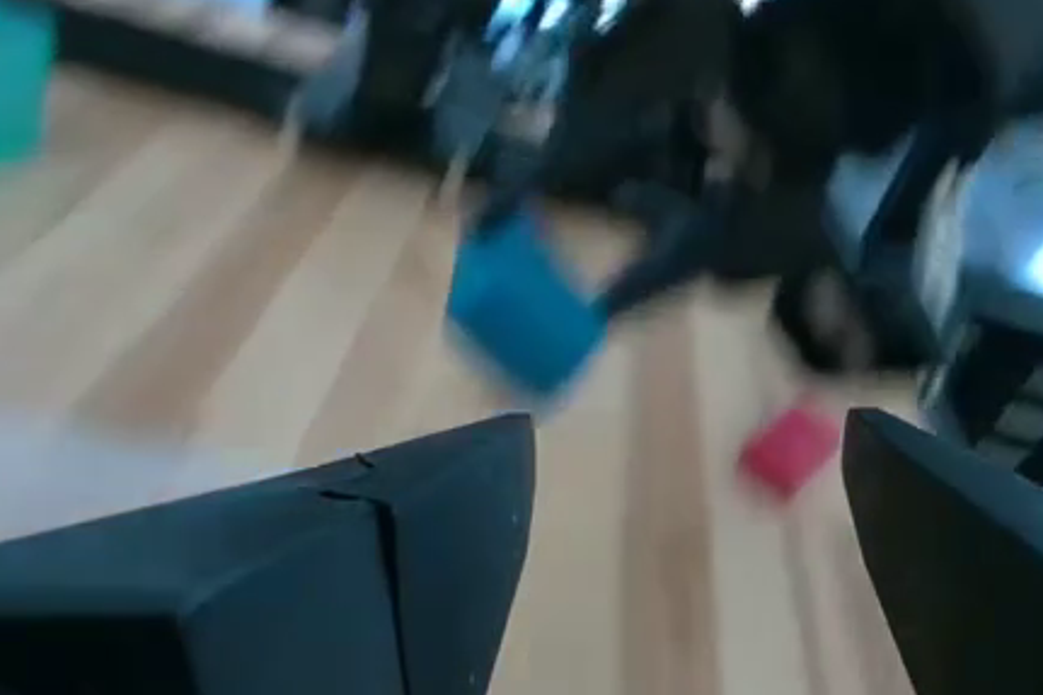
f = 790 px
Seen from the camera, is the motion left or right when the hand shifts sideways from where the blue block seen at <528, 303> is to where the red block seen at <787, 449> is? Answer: Right
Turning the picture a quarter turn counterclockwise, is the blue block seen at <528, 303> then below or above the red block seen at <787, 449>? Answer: Below
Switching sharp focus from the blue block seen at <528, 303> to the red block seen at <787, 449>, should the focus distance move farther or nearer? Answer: Farther
